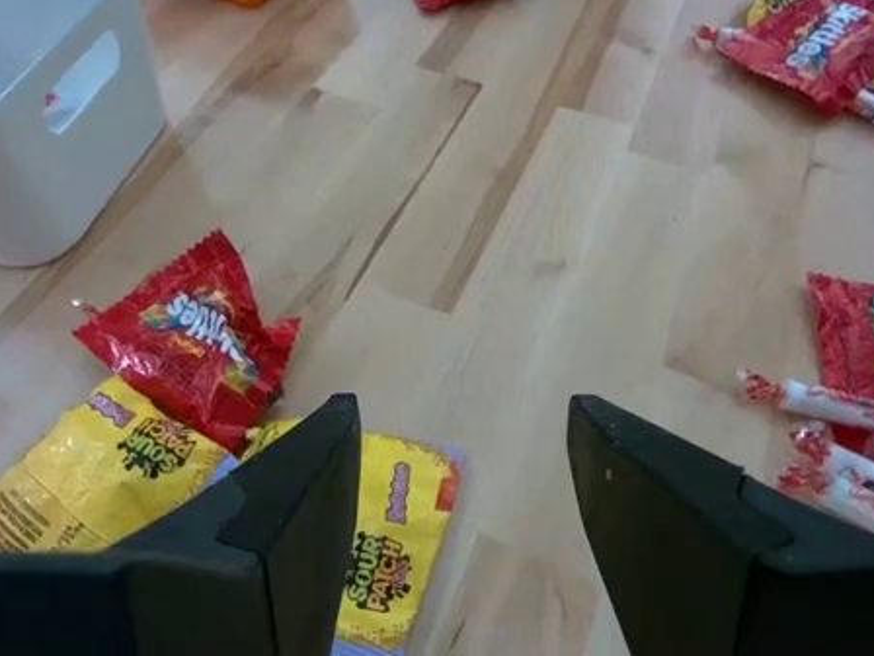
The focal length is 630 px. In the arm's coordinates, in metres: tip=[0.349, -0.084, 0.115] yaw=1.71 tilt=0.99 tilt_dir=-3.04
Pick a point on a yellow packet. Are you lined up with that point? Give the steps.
Yellow packet: at (385, 537)
Spot straight below the gripper: (421, 585)
Offset right in the image ≈ -0.012 m
Offset up in the image ≈ 0.014 m
Image right, in the arm's axes = (cos(yaw), sin(yaw)) = (cos(1.71), sin(1.71)) = (-0.139, 0.990)
Image up, in the arm's axes = (-sin(yaw), cos(yaw)) = (-0.990, -0.139)
Move = offset right × image right + offset up × image up = -0.012 × (-0.139, 0.990) + 0.014 × (-0.990, -0.139) = (-0.012, -0.014) m
New position = tip + move = (0.349, -0.084) + (-0.012, -0.014) = (0.337, -0.098) m
Length of the move = √((-0.012)² + (-0.014)²) = 0.018 m
Lined up (within 0.02 m)? 0.018 < 0.02, so yes
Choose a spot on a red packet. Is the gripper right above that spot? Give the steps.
Red packet: at (192, 334)
Spot straight below the gripper: (421, 585)
Offset right in the image ≈ -0.088 m
Offset up in the image ≈ 0.086 m
Image right, in the arm's axes = (cos(yaw), sin(yaw)) = (cos(1.71), sin(1.71)) = (-0.139, 0.990)
Image up, in the arm's axes = (-sin(yaw), cos(yaw)) = (-0.990, -0.139)
Move = offset right × image right + offset up × image up = -0.088 × (-0.139, 0.990) + 0.086 × (-0.990, -0.139) = (-0.073, -0.099) m
New position = tip + move = (0.349, -0.084) + (-0.073, -0.099) = (0.276, -0.183) m
Length of the move = √((-0.073)² + (-0.099)²) = 0.123 m
Lined up (within 0.02 m)? 0.123 ≥ 0.02, so no
